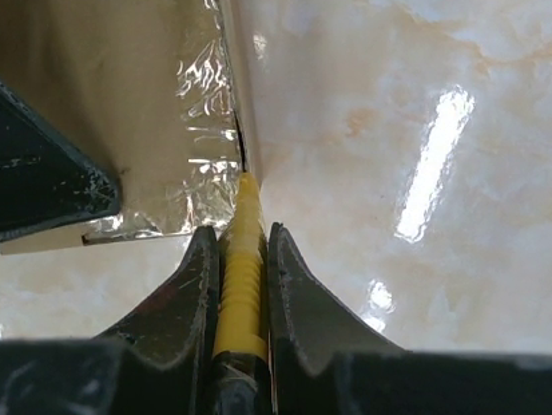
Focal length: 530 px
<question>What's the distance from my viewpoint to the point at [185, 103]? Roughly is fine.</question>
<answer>Somewhere near 19 cm.</answer>
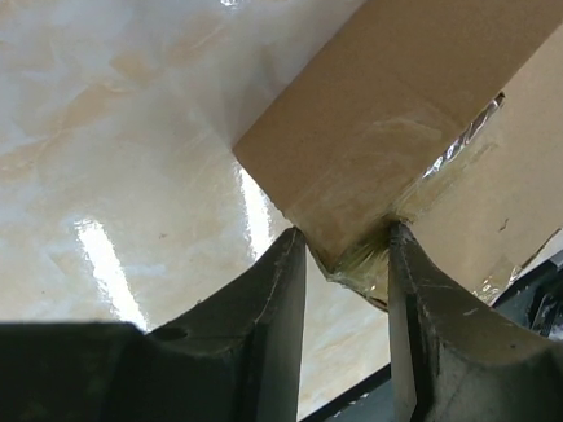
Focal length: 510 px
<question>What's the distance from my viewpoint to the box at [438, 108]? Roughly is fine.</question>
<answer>Somewhere near 13 cm.</answer>
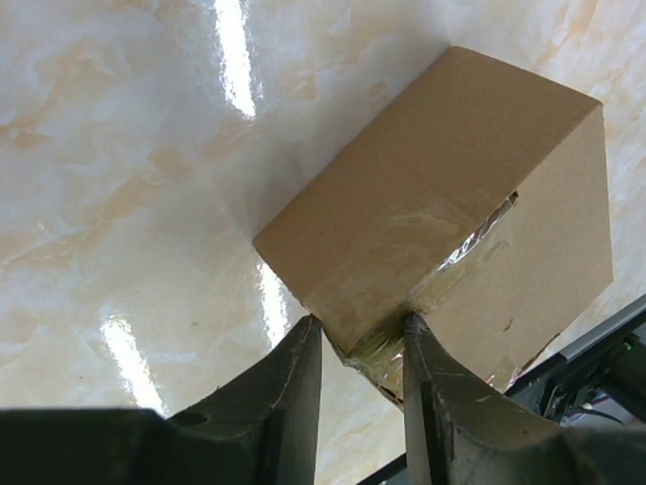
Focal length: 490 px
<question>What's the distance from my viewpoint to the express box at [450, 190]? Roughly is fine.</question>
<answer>Somewhere near 14 cm.</answer>
